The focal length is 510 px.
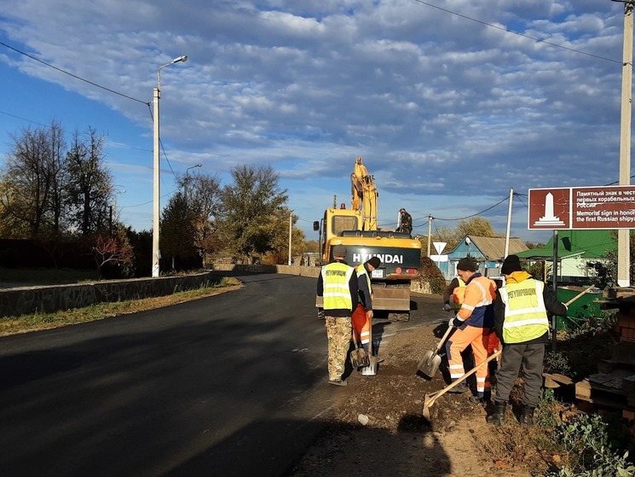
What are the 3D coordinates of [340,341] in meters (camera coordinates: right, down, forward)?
(0.32, 1.43, 7.06)

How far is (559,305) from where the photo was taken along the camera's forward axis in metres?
5.55

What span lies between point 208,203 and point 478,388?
5584cm

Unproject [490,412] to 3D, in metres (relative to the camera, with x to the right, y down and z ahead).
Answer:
(1.98, 1.99, 5.84)

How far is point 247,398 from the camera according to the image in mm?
6301

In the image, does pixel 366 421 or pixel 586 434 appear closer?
pixel 586 434

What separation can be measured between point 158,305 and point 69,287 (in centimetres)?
332

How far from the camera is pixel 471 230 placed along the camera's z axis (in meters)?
74.5

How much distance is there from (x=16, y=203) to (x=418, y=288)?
25331 millimetres

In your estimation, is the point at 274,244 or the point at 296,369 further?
the point at 274,244

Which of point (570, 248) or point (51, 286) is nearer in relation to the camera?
point (51, 286)

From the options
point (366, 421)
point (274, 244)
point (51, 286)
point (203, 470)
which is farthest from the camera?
point (274, 244)

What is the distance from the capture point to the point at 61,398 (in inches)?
238

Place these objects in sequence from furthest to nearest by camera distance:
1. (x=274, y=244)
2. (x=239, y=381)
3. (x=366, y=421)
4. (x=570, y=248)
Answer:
(x=274, y=244) → (x=570, y=248) → (x=239, y=381) → (x=366, y=421)

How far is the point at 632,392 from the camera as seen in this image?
4.48 meters

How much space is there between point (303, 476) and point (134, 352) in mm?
5683

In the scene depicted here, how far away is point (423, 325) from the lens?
1350cm

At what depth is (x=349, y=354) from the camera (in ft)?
29.4

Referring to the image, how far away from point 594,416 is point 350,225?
11275 millimetres

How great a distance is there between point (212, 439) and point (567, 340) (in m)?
7.19

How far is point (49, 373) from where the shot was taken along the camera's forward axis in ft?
23.8

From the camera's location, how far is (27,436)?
476 centimetres

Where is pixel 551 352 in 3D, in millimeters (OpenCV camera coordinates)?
(3478, 1695, 7575)
